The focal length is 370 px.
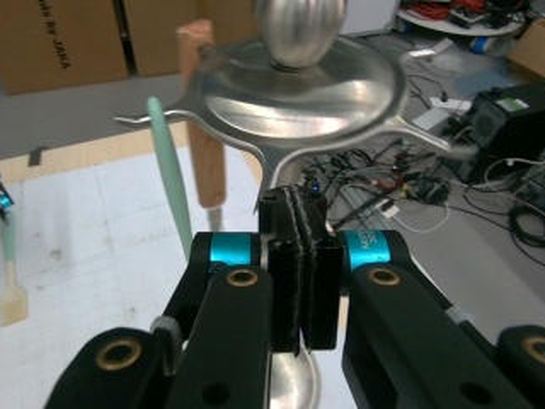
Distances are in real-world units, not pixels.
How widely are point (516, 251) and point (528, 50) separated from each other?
1.335m

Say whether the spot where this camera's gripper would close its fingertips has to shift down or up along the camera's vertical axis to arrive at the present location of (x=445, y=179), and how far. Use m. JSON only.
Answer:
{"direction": "up", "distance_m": 0.111}

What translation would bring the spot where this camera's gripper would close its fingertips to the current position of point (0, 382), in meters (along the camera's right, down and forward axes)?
(-0.316, 0.200, 0.294)

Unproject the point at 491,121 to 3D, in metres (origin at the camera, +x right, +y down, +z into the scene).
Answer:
(0.813, -0.308, 1.421)

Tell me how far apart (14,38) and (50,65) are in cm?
17.8

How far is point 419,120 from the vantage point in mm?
1643

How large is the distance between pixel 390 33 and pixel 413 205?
1.535 metres

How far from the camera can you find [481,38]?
2392 mm

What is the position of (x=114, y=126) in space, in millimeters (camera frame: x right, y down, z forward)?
(-737, -362, 1684)

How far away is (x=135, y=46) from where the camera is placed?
1838 mm

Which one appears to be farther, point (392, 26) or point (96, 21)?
point (392, 26)

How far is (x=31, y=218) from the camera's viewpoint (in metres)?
0.562

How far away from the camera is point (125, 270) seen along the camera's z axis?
516mm

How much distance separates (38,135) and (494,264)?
193.4 cm

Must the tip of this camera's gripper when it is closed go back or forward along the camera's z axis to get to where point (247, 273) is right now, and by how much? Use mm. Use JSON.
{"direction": "back", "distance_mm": 40}

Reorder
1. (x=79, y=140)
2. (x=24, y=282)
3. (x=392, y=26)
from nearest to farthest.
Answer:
(x=24, y=282) → (x=79, y=140) → (x=392, y=26)

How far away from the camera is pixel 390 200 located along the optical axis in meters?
1.504

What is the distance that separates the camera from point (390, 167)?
1.639 m

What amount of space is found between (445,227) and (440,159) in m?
0.359

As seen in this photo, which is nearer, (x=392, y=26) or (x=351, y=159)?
(x=351, y=159)

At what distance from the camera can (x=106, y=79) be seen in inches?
74.83

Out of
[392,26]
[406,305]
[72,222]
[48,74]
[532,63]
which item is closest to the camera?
[406,305]

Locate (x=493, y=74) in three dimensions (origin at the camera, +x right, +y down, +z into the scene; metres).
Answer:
(1.295, -0.769, 2.244)

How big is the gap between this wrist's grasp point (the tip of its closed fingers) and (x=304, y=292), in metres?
0.031

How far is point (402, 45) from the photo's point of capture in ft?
7.905

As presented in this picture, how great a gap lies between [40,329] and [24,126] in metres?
1.543

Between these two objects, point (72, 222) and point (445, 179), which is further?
point (445, 179)
